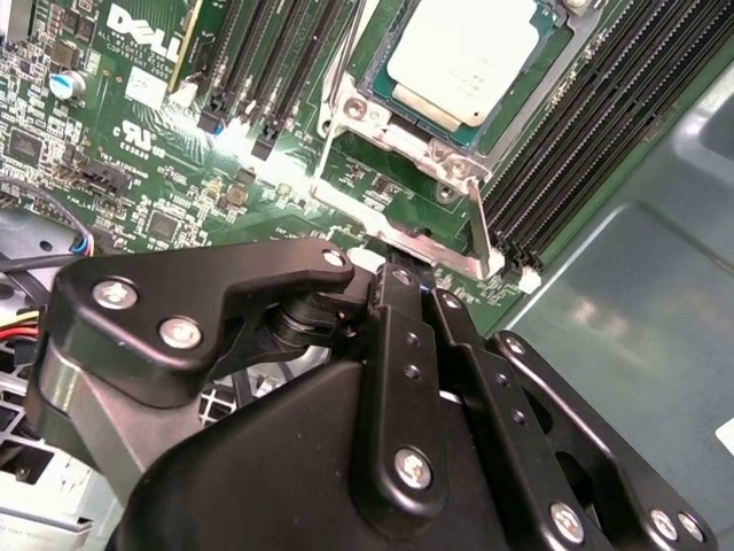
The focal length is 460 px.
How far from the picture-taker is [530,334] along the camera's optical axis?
209 millimetres

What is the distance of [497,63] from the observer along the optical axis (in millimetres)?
159

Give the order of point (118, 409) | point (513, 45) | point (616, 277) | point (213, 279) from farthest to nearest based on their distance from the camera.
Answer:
1. point (616, 277)
2. point (513, 45)
3. point (213, 279)
4. point (118, 409)

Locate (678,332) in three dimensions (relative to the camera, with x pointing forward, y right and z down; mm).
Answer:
(144, 101, 19)

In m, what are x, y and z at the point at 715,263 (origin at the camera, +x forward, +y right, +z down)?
(0.142, 0.111, -0.003)

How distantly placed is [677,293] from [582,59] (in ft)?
0.30

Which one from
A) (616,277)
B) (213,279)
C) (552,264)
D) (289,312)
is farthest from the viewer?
(552,264)

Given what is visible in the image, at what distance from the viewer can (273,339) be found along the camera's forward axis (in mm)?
108

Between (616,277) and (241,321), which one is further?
(616,277)

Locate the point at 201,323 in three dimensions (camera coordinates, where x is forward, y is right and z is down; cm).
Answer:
(7.4, -2.7, 0.8)

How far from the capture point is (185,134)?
0.18m

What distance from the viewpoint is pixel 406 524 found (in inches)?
2.31

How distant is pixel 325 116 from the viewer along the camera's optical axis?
6.85 inches

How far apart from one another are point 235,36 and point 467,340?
5.11 inches

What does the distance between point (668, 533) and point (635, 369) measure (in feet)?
0.28

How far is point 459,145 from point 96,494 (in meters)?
0.19

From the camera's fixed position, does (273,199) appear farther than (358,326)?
Yes

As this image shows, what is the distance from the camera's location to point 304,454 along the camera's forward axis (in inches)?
2.56

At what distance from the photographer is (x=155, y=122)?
0.17 meters

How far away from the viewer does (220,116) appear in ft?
0.52

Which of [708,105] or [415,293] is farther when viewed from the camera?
[708,105]

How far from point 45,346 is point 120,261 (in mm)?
17

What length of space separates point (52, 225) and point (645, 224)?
258 millimetres
